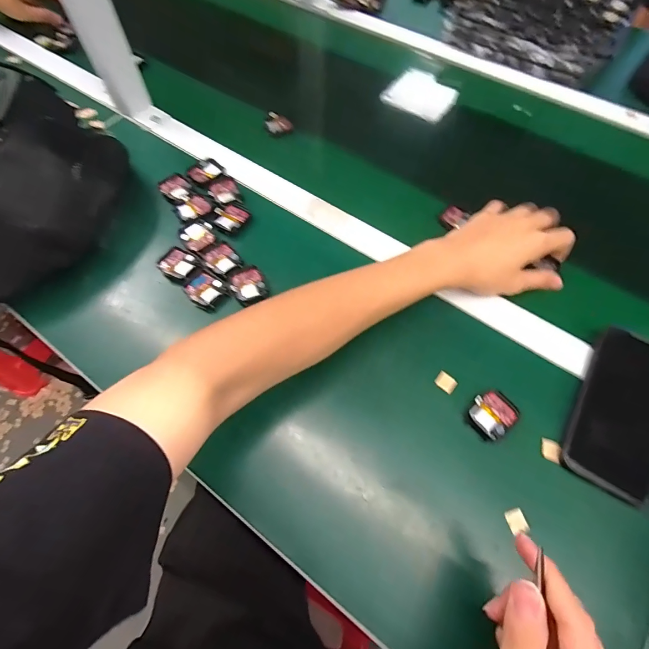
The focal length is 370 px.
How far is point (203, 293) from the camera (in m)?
0.412
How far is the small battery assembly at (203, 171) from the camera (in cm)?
50.4
